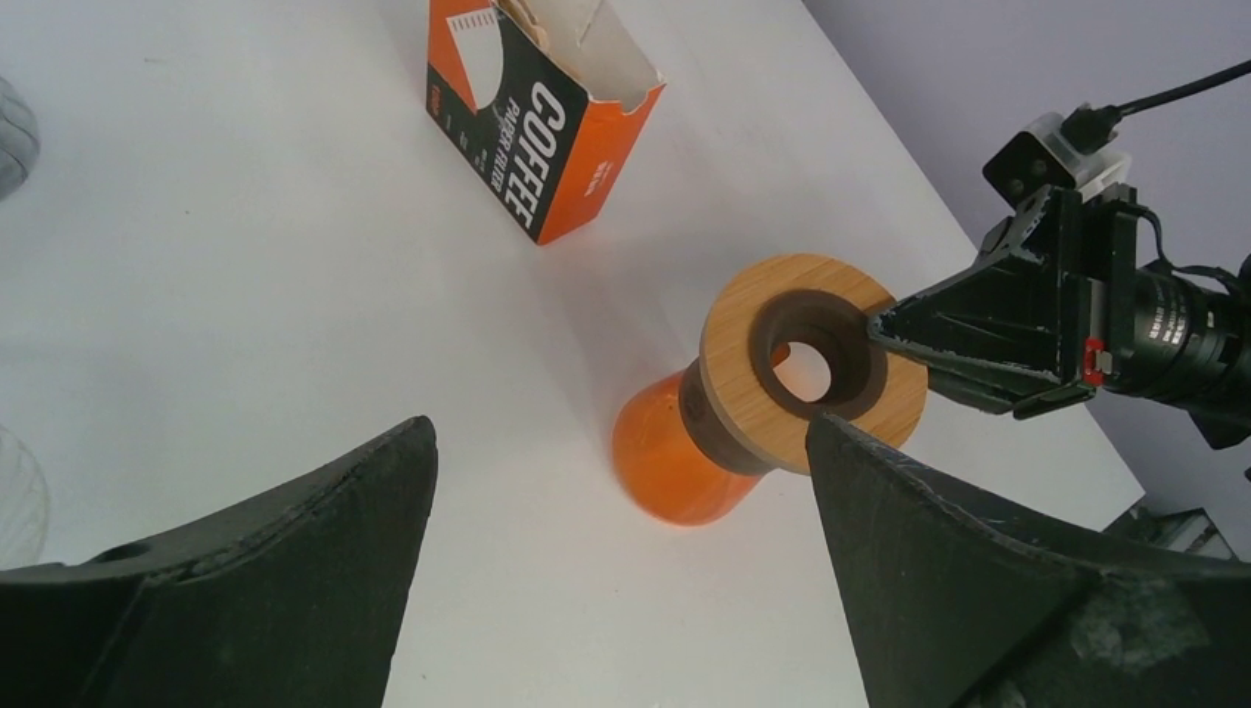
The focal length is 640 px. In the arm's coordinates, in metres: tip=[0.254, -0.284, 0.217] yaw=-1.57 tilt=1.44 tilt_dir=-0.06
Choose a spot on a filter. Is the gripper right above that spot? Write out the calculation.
Filter: at (480, 65)
Spot straight below the gripper: (458, 593)
Gap right in the image ≈ -0.040 m, ignoring height (the point only appears right of the landing spot because of the viewpoint)
Gap up in the image ≈ 0.276 m
Image right, in the arm's axes = (cos(yaw), sin(yaw)) = (cos(-1.57), sin(-1.57)) = (0.001, -1.000)
Image up, in the arm's axes = (-sin(yaw), cos(yaw)) = (1.000, 0.001)
Move = gap right · image right + gap up · image up = -0.040 · (0.001, -1.000) + 0.276 · (1.000, 0.001) = (0.276, 0.040) m
Goal = tip + move = (0.254, -0.284) + (0.276, 0.040) = (0.530, -0.244) m
Distance to move = √(0.276² + 0.040²) = 0.279 m
Lined up (within 0.02 m)? 0.279 ≥ 0.02, so no
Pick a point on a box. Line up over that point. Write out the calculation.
Box: at (545, 87)
Spot straight below the gripper: (458, 593)
Gap right in the image ≈ -0.008 m, ignoring height (the point only appears right of the landing spot because of the viewpoint)
Gap up in the image ≈ 0.234 m
Image right, in the arm's axes = (cos(yaw), sin(yaw)) = (cos(-1.57), sin(-1.57)) = (0.001, -1.000)
Image up, in the arm's axes = (-sin(yaw), cos(yaw)) = (1.000, 0.001)
Move = gap right · image right + gap up · image up = -0.008 · (0.001, -1.000) + 0.234 · (1.000, 0.001) = (0.234, 0.008) m
Goal = tip + move = (0.254, -0.284) + (0.234, 0.008) = (0.488, -0.276) m
Distance to move = √(0.234² + 0.008²) = 0.234 m
Lined up before the move (within 0.02 m)? 0.234 ≥ 0.02, so no
